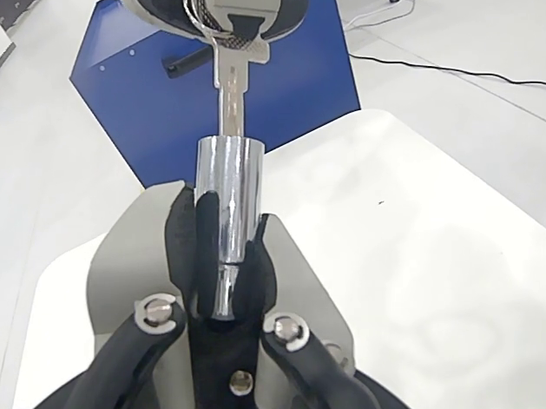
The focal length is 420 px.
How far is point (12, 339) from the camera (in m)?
1.545
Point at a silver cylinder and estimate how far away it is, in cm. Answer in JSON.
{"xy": [228, 161], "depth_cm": 11.3}
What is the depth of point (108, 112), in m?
0.644
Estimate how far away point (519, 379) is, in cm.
30.0
